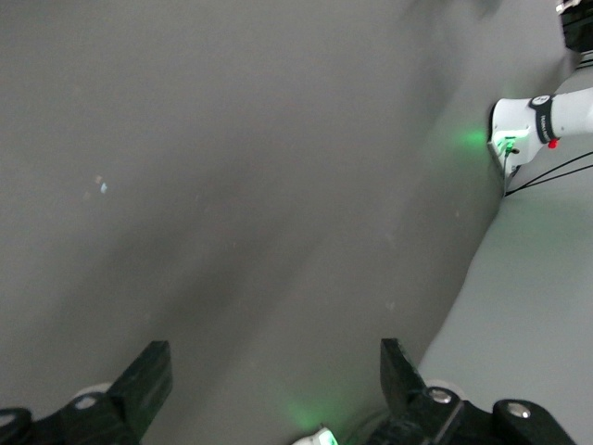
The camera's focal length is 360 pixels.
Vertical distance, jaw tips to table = 32.9 cm.
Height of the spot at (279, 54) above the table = 0.0 cm.
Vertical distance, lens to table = 45.7 cm.
